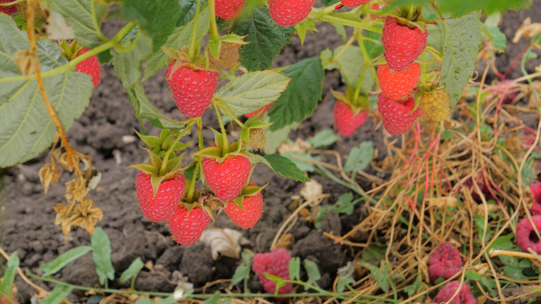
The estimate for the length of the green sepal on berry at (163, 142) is 24 millimetres.
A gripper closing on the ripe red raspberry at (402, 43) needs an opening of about 20 millimetres.
